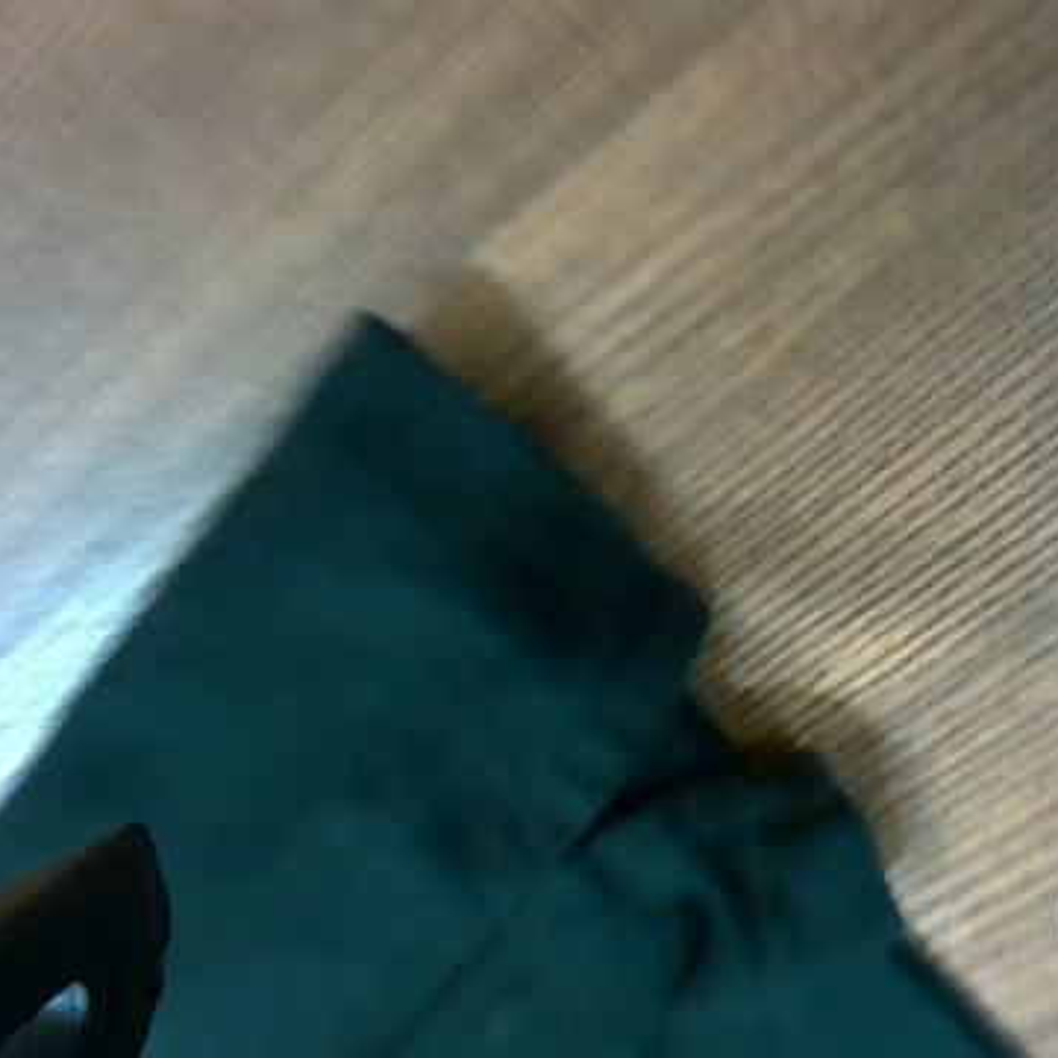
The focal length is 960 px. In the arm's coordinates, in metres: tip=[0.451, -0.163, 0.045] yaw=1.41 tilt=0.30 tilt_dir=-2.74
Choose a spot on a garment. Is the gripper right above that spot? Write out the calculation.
Garment: at (489, 862)
Spot straight below the gripper: (695, 704)
Gap right in the picture ≈ -0.034 m
Gap up in the picture ≈ -0.030 m
Picture right, in the arm's axes = (cos(yaw), sin(yaw)) = (cos(1.41), sin(1.41)) = (0.160, 0.987)
Picture up, in the arm's axes = (-sin(yaw), cos(yaw)) = (-0.987, 0.160)
Move = gap right × picture right + gap up × picture up = -0.034 × (0.160, 0.987) + (-0.030) × (-0.987, 0.160) = (0.024, -0.038) m
Target = tip + move = (0.451, -0.163) + (0.024, -0.038) = (0.475, -0.201) m
Distance to move = √(0.024² + (-0.038)²) = 0.045 m
Lined up (within 0.02 m)? 0.045 ≥ 0.02, so no
